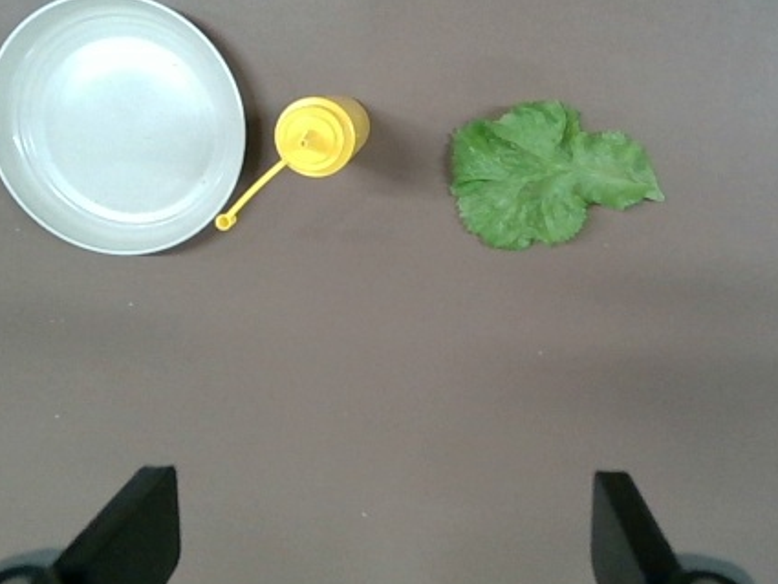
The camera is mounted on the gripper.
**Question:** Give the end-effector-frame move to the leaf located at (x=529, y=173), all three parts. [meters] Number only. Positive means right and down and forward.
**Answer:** (0.086, -0.059, 0.401)

